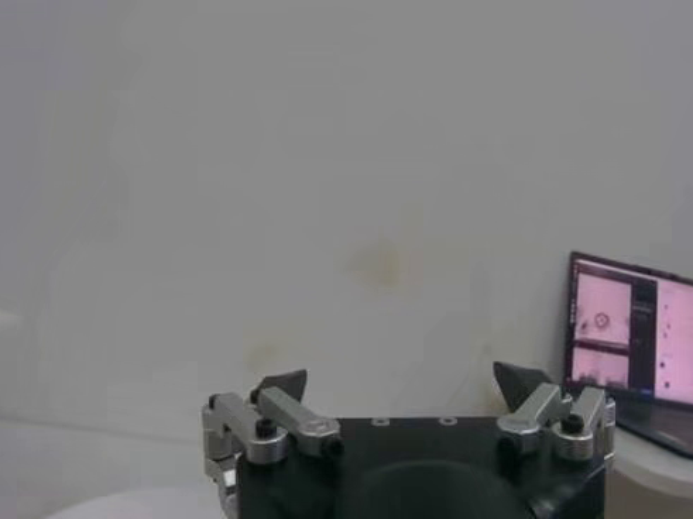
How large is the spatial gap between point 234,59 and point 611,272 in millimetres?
710

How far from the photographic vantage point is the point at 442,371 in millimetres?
751

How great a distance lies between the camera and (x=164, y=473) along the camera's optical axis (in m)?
0.603

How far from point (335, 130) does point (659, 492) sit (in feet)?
2.025

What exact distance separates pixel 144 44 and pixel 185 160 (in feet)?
0.574

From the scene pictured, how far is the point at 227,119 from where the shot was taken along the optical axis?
28.14 inches

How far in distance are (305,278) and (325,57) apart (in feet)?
1.124

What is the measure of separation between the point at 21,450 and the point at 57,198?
1.126 feet

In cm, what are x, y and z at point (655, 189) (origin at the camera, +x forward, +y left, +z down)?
(80.7, -56.3, -12.8)

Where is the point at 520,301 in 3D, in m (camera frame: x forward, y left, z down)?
(0.768, -0.293, 0.070)

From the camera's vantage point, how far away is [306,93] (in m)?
0.726

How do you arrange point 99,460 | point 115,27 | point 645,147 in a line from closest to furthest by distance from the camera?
point 99,460, point 115,27, point 645,147

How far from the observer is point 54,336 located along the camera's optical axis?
0.694 metres

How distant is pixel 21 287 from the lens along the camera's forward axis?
0.699 m

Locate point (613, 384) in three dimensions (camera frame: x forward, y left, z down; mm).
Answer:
(732, -439, 205)

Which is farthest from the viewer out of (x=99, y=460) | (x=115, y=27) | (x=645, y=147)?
(x=645, y=147)

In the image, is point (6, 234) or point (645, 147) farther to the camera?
point (645, 147)

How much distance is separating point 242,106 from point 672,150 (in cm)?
76.0

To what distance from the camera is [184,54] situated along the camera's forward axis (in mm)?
708

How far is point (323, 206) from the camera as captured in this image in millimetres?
730

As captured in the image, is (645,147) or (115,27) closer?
(115,27)

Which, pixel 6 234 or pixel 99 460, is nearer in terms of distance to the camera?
pixel 99 460

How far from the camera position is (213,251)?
2.345 feet
